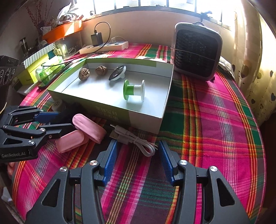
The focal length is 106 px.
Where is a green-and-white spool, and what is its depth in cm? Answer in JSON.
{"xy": [133, 90], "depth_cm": 15.8}
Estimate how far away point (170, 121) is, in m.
0.15
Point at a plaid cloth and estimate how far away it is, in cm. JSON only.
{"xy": [211, 124], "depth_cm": 14.0}
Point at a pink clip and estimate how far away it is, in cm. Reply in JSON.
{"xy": [81, 133], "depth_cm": 11.5}
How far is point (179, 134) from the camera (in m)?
0.13
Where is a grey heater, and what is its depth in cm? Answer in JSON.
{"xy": [196, 51], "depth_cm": 16.8}
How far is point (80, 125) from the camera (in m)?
0.12
